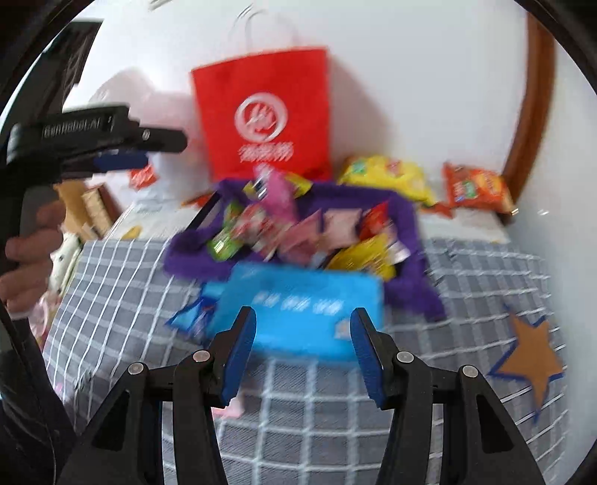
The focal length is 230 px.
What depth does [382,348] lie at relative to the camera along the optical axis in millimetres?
81

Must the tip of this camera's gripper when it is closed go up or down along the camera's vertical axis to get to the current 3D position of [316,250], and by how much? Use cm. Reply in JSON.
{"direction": "up", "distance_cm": 4.0}

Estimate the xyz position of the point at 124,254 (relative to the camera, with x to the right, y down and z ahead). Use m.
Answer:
(-0.331, 0.000, 0.332)

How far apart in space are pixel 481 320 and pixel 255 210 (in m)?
0.35

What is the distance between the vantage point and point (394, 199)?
360 millimetres

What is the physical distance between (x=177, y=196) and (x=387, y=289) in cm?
43.2

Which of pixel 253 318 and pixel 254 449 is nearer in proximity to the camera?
pixel 253 318

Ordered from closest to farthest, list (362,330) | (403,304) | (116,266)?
(362,330), (403,304), (116,266)

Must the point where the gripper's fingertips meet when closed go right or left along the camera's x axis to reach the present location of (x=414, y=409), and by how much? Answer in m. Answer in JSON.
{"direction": "right", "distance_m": 0.031}

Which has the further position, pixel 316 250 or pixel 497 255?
pixel 497 255

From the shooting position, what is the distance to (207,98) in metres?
0.30

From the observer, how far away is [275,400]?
193 millimetres

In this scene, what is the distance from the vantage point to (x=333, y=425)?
172 millimetres

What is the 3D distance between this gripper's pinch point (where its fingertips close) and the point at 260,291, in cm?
9.4

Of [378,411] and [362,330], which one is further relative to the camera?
[378,411]

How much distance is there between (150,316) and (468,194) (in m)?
0.60

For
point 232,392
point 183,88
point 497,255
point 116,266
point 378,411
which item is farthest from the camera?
point 183,88

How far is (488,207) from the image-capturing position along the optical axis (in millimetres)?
375

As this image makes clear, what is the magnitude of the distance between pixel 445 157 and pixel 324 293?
17.80 inches

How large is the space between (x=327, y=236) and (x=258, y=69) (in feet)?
0.92

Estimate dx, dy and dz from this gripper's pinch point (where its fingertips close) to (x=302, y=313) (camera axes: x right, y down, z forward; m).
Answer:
(-0.002, 0.015, 0.067)

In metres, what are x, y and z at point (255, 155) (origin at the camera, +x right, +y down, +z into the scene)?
(-0.086, -0.177, 0.380)

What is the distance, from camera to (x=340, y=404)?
0.611 feet

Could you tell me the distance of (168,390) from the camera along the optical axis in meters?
0.06

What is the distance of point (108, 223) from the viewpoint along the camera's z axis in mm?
638

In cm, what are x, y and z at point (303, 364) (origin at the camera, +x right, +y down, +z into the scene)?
(0.0, 11.3, 21.8)

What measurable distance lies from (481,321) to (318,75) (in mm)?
405
